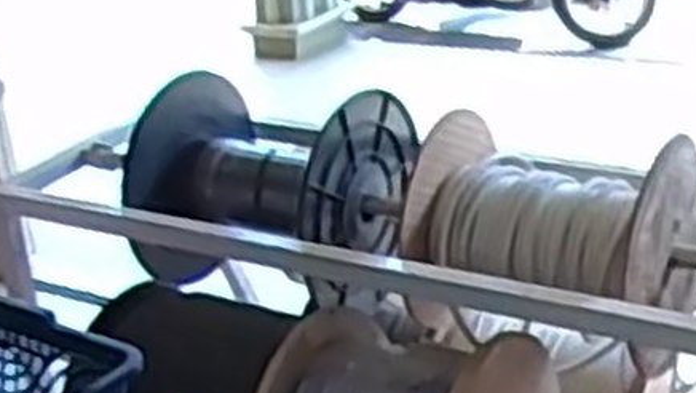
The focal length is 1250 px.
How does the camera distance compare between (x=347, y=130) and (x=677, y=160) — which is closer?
(x=677, y=160)

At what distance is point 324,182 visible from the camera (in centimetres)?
155.3

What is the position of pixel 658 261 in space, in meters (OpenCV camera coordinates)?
(0.334, 0.070, 1.373)

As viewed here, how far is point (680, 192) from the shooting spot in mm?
1425

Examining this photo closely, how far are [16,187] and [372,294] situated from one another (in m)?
0.54

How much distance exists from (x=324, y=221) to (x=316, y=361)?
0.19 m

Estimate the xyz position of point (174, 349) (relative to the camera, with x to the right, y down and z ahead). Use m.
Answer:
(-0.237, 0.208, 1.700)

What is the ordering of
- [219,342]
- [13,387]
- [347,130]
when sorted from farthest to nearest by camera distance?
[219,342], [347,130], [13,387]

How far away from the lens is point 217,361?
5.767 ft

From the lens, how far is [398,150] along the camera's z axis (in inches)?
67.23

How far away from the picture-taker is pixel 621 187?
145.5 cm

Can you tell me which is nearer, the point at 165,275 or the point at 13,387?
the point at 13,387

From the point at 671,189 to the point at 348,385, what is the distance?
41.7 cm

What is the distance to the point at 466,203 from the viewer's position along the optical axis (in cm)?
149.0

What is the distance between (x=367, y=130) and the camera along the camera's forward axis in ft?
5.37

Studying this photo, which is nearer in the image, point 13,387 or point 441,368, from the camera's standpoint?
point 13,387

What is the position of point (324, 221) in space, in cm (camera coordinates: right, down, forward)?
(-2.9, 3.1, 156.4)

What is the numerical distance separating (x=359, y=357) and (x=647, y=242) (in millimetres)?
355

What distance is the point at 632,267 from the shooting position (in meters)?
1.33

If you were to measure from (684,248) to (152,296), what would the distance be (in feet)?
2.25

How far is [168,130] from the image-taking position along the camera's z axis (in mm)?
1700

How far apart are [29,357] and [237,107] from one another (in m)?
1.12

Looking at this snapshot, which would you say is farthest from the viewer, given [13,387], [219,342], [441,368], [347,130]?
[219,342]
